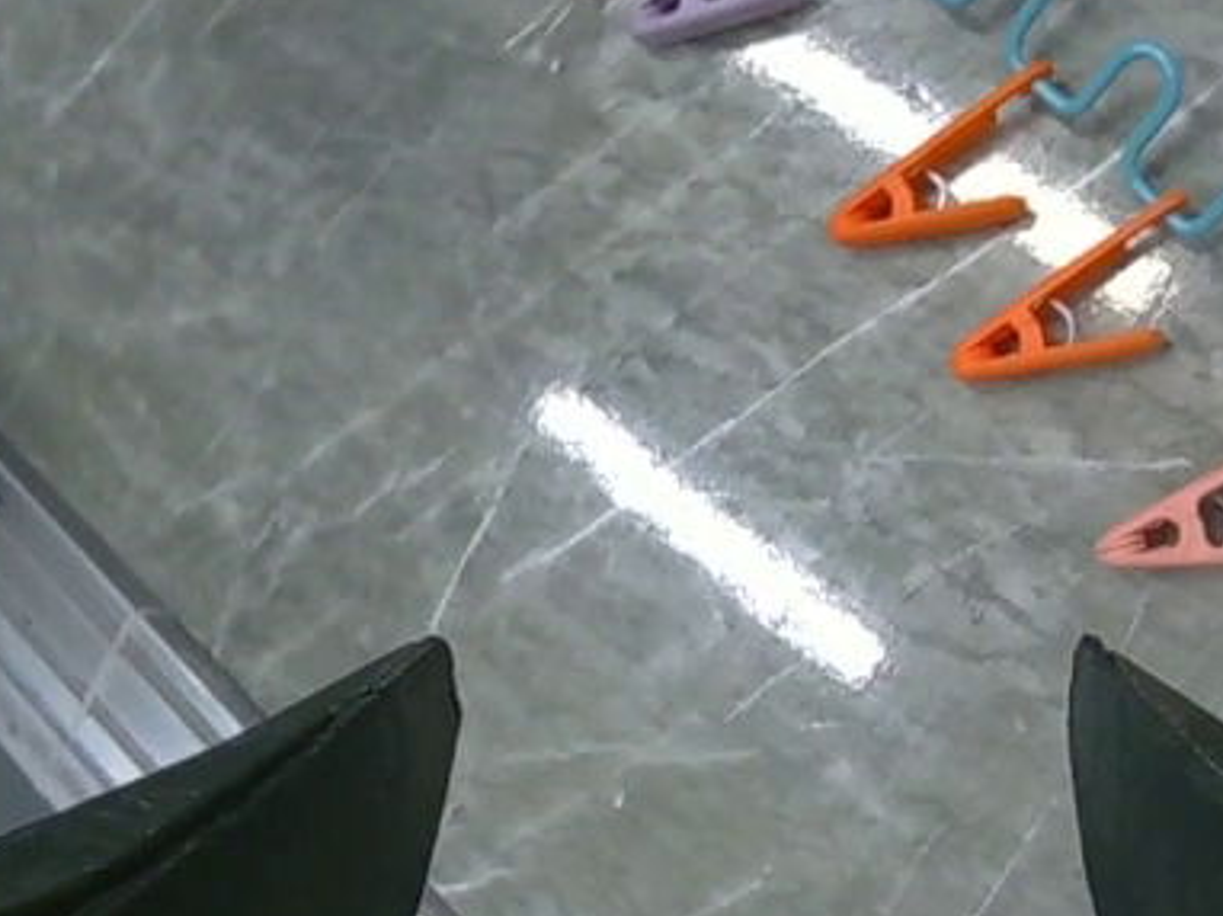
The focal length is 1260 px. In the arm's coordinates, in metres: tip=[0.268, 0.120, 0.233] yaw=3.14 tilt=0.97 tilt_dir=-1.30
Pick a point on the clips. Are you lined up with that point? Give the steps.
Clips: at (1019, 360)
Where the gripper would land if lowered straight down: (1086, 611)
Offset right in the picture ≈ -0.015 m
Offset up in the picture ≈ 0.070 m
Picture right, in the arm's axes = (cos(yaw), sin(yaw)) = (cos(3.14), sin(3.14)) = (-1.000, 0.002)
Picture up, in the arm's axes = (-sin(yaw), cos(yaw)) = (-0.002, -1.000)
Move = offset right · picture right + offset up · picture up = -0.015 · (-1.000, 0.002) + 0.070 · (-0.002, -1.000) = (0.015, -0.070) m
Goal = tip + move = (0.268, 0.120) + (0.015, -0.070) = (0.283, 0.050) m
Length of the move = √(0.015² + (-0.070)²) = 0.072 m
Lined up (within 0.02 m)? 0.072 ≥ 0.02, so no
